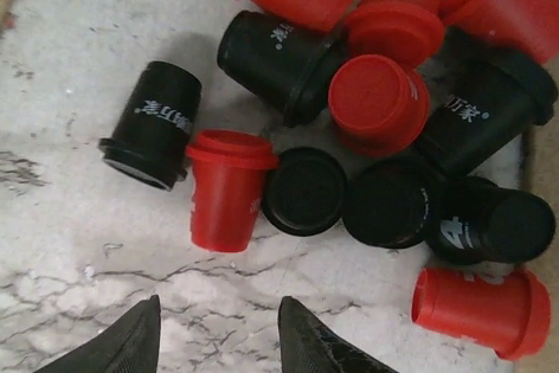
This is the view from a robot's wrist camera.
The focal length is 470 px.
The black pod @ (x=146, y=146) — how far ahead of the fingertips along the approach axis? Report lengths in cm. Digits only. -> 5.8
Relative to where the hand is now, is the black pod @ (x=146, y=146) left or right? -> left
